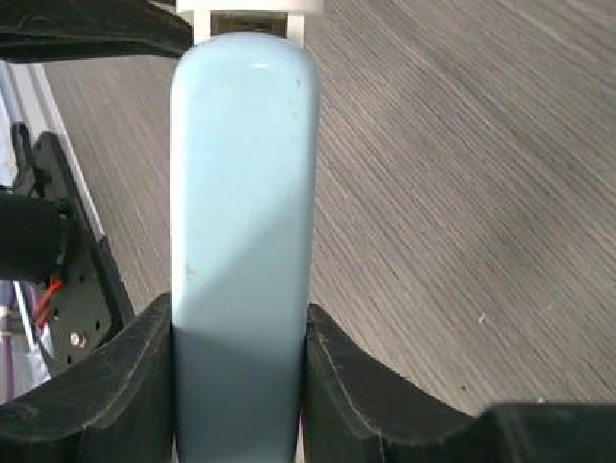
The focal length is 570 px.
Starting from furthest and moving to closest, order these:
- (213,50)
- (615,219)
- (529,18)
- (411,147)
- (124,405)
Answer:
(411,147)
(529,18)
(615,219)
(213,50)
(124,405)

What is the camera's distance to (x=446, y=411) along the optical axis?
0.08 m

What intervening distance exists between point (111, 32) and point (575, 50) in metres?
0.16

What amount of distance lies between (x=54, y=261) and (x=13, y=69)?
0.831 feet

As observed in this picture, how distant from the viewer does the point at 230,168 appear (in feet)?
0.35

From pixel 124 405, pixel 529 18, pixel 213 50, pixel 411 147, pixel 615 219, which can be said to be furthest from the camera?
pixel 411 147

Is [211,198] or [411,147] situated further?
[411,147]

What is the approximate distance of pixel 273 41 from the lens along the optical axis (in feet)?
0.34

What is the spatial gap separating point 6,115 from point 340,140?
0.40 m

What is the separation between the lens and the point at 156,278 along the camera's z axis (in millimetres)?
345

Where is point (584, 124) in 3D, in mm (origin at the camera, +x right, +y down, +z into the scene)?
(96, -37, 210)

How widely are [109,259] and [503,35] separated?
0.27 metres

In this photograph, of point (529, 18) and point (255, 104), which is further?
point (529, 18)

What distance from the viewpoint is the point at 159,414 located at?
0.11 metres

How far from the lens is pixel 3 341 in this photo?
0.44m

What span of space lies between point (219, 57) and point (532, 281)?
154 mm

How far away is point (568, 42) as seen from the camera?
8.58 inches

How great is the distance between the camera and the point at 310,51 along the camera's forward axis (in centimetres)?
29.5

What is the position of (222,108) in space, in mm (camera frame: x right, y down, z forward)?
(-16, -22, 103)

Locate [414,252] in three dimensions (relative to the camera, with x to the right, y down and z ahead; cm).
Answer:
(4.3, 0.9, 24.2)

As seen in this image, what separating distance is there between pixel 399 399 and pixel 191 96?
63mm

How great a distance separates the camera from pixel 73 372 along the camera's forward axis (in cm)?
9.0

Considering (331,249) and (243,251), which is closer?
(243,251)
